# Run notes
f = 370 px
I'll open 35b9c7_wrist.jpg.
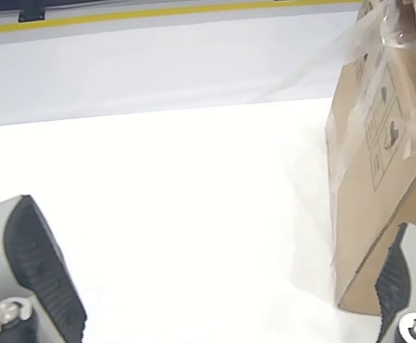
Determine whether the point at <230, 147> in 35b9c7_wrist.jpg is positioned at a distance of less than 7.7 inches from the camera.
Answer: Nope
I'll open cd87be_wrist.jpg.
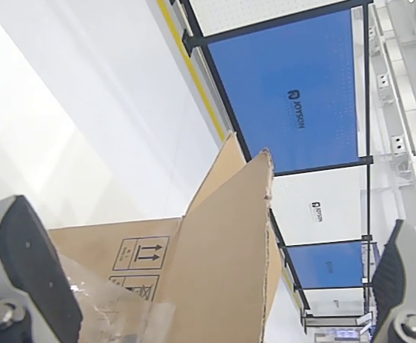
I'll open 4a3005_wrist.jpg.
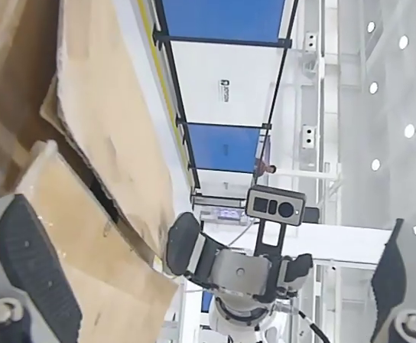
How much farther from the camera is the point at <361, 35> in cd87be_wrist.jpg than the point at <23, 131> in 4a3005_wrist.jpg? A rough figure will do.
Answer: 92 inches
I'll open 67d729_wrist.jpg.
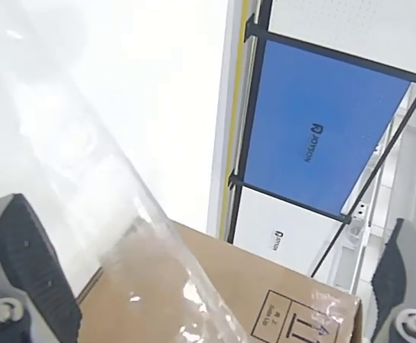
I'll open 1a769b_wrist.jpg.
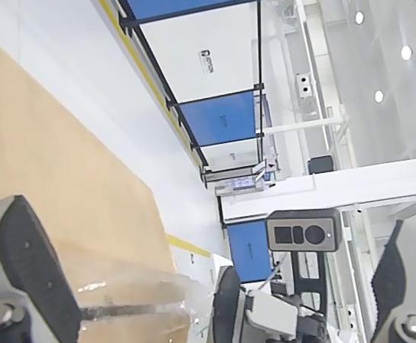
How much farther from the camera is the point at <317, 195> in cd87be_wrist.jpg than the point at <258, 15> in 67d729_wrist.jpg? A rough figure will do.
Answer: 52 inches
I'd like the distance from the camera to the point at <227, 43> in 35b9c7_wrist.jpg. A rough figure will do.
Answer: 75 inches
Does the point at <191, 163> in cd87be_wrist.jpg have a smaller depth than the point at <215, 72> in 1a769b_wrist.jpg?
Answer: Yep
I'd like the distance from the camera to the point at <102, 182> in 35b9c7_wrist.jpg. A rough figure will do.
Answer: 15 inches
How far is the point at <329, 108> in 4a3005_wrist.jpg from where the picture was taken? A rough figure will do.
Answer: 353 inches
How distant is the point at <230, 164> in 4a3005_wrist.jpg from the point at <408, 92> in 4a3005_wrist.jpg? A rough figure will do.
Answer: 215 inches
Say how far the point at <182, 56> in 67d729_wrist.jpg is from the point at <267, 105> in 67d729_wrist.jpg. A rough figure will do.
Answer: 50 inches
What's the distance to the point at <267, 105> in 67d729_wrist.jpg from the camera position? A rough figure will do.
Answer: 108 inches
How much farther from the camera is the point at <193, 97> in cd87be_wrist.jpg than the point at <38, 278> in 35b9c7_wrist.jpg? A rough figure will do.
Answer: 97 inches
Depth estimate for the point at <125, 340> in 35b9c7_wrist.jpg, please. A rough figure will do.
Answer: 10 inches
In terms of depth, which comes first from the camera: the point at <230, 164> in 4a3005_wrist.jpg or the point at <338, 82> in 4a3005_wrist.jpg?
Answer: The point at <230, 164> in 4a3005_wrist.jpg
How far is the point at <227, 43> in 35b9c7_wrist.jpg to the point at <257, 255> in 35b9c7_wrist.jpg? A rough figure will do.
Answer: 69 inches
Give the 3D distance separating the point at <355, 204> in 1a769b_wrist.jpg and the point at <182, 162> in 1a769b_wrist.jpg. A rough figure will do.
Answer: 159 inches
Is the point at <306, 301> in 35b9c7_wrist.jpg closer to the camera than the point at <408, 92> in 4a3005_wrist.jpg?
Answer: Yep
